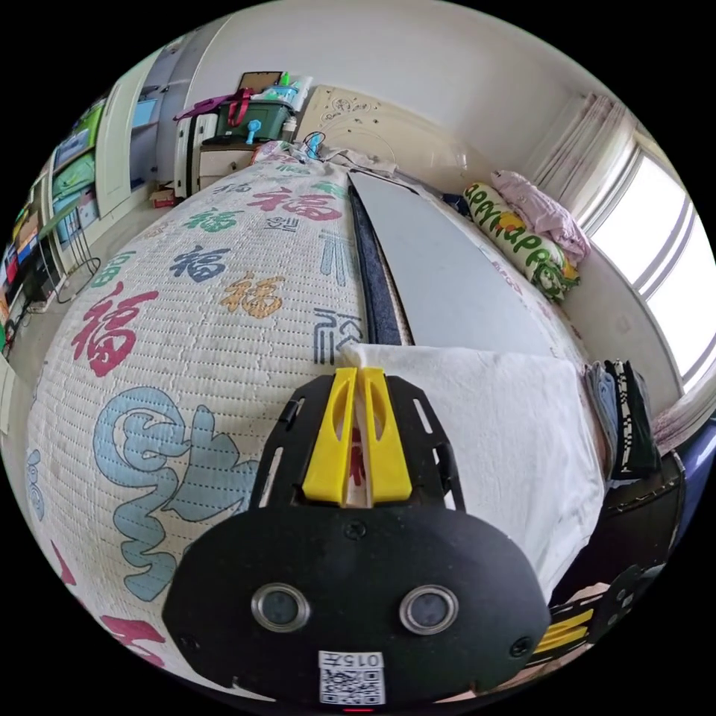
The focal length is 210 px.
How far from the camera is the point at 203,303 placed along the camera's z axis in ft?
0.864

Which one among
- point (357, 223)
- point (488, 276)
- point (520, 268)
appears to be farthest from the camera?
point (520, 268)

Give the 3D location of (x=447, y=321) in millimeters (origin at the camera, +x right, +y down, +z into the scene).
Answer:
(177, -90, 396)

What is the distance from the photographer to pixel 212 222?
1.242 ft

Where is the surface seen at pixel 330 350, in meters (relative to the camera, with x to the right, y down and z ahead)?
(-0.042, -0.021, 0.292)

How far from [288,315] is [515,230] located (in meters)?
2.109

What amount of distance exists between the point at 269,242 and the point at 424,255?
1.370 feet

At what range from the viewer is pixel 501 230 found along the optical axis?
143.1 centimetres

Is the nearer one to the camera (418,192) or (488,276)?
(488,276)

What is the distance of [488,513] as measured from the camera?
0.666ft

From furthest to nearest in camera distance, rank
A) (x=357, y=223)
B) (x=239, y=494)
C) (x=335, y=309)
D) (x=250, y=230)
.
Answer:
(x=357, y=223), (x=250, y=230), (x=335, y=309), (x=239, y=494)

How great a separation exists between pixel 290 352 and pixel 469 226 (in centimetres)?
208.0

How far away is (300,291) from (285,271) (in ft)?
0.198

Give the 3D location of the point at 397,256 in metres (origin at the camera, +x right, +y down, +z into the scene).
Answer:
(0.094, -0.274, 0.481)

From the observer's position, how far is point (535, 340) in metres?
0.550

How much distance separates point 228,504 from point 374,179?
1863mm

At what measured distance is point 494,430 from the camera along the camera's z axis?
0.872 feet

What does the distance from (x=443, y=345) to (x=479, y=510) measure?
0.262 meters

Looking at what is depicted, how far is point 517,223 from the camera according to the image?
50.85 inches

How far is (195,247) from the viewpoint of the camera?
0.318 m

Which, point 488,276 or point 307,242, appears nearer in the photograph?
point 307,242

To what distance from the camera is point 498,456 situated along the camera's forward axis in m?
0.247

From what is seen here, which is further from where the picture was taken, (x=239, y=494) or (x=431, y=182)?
(x=431, y=182)
